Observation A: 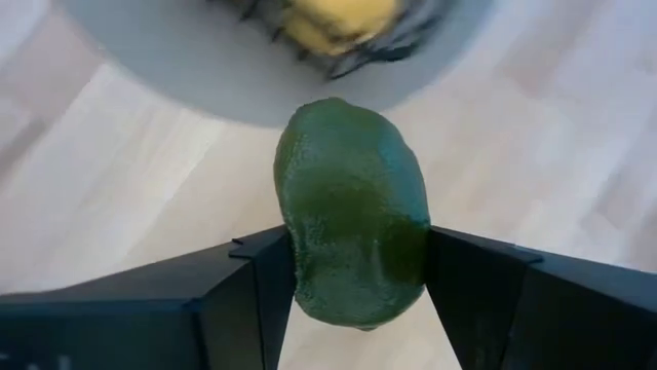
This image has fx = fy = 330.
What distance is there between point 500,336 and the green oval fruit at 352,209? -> 4.3 cm
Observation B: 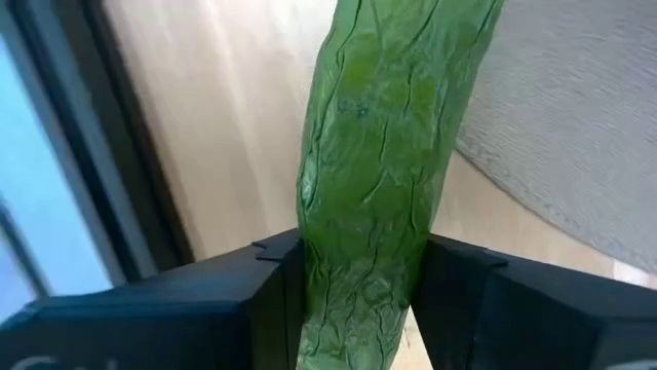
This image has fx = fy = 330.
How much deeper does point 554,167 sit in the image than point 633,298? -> 4.8 cm
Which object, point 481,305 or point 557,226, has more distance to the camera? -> Point 557,226
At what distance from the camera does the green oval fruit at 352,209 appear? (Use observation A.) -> 8.9 cm
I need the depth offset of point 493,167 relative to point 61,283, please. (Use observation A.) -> 5.7 cm
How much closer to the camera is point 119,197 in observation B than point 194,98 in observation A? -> 11.3 cm
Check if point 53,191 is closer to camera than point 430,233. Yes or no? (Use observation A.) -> No
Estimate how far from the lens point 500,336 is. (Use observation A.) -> 6.7 cm
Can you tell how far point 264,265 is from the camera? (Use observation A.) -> 6.7 cm
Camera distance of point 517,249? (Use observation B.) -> 10.8 cm
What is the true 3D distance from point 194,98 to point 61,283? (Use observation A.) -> 14.4 cm
